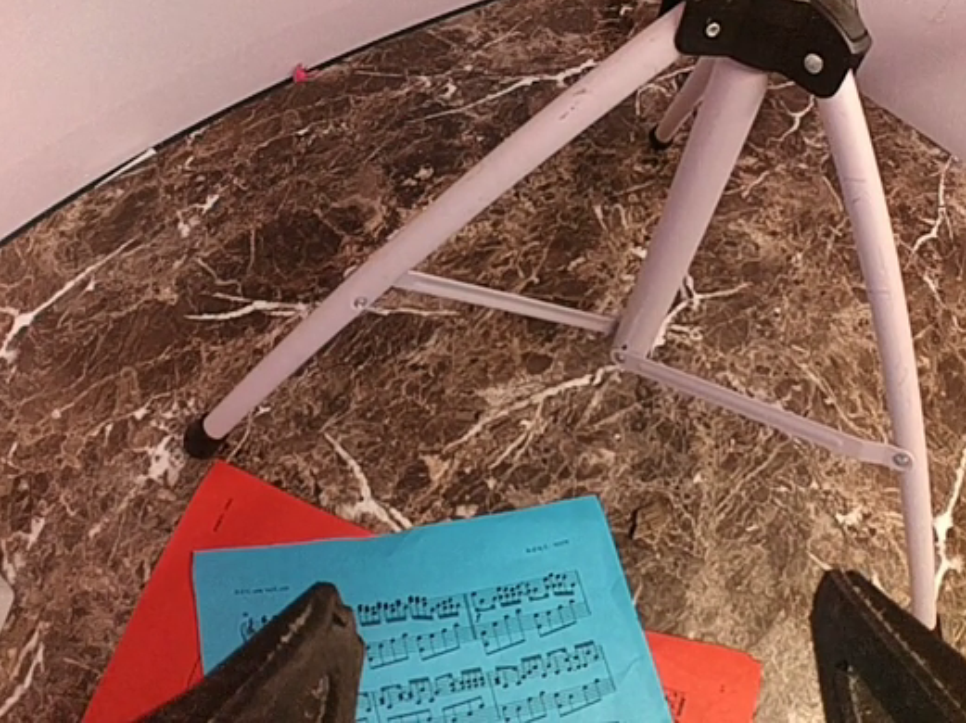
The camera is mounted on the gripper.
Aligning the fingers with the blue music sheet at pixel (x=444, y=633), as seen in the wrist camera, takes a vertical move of 16.4cm down.
